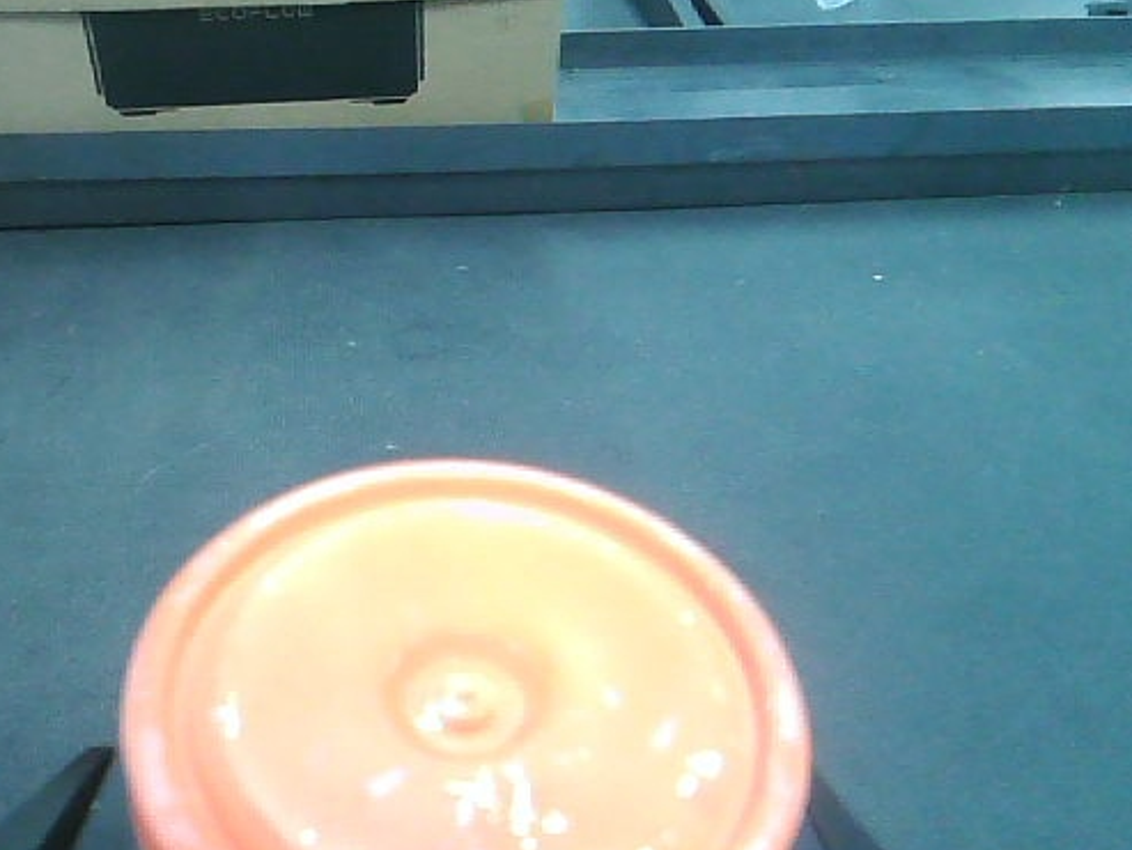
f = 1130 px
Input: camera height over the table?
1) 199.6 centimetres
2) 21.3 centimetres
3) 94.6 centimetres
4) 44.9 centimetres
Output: 4
